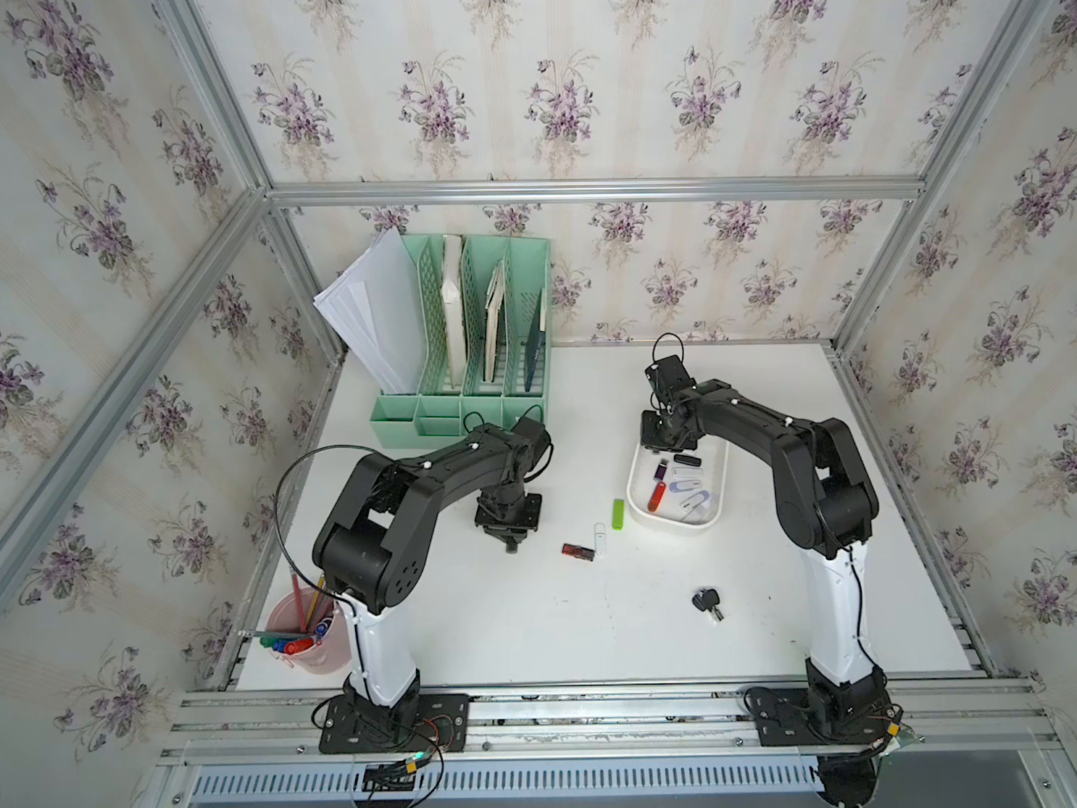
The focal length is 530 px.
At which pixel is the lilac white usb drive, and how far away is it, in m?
(702, 498), 0.971 m
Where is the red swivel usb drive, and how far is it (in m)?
(583, 553), 0.905 m
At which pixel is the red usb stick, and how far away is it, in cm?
(654, 503), 96.2 cm
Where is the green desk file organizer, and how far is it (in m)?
(483, 314), 1.013 m
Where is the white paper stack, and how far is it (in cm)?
(379, 304), 96.2 cm
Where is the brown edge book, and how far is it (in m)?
(493, 311), 1.000 m
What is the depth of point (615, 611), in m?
0.861
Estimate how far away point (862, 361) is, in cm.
122.1
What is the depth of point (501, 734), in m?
0.742
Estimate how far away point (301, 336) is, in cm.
112.9
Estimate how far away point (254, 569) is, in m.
0.940
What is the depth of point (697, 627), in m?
0.842
